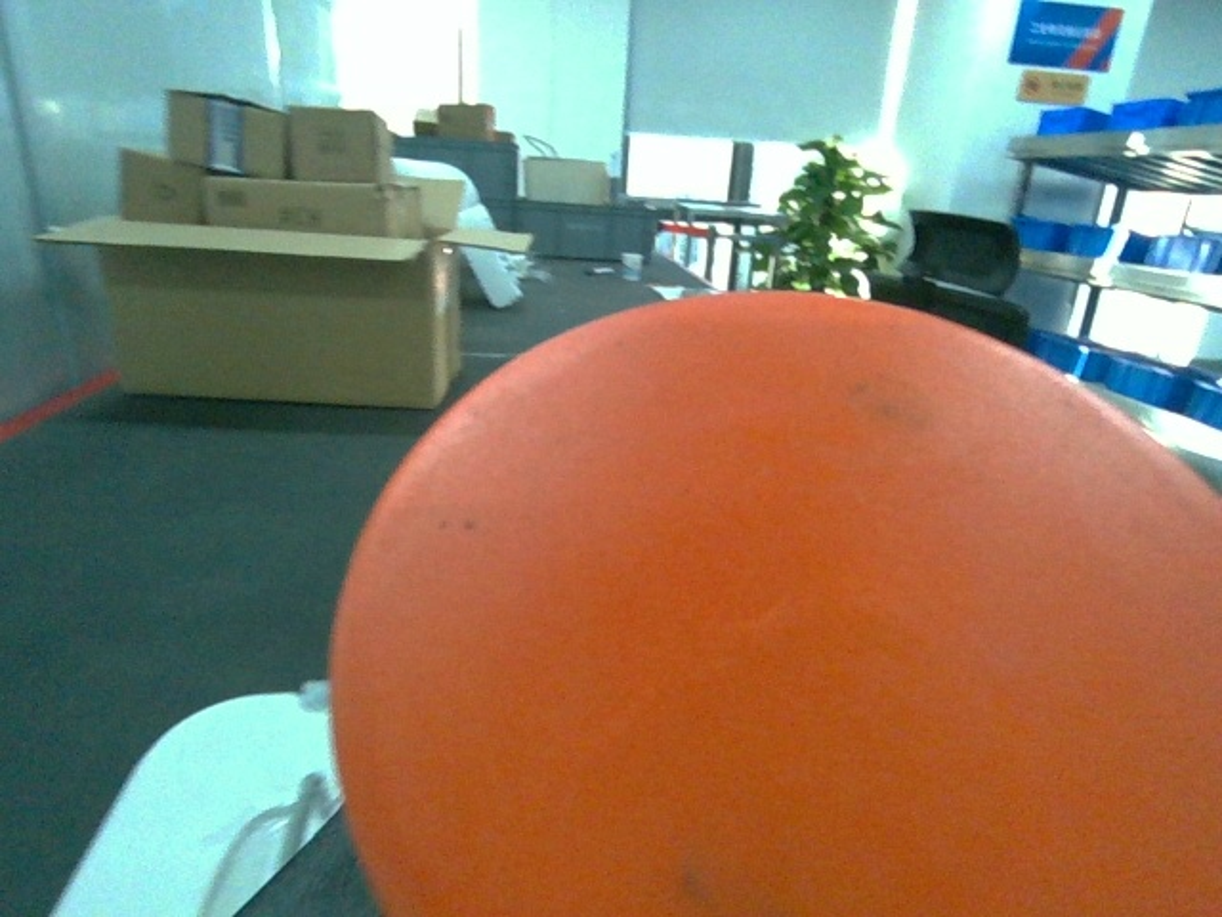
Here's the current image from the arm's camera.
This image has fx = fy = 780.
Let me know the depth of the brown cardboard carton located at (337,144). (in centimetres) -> 107.0 cm
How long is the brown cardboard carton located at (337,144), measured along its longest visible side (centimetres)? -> 13.6 cm
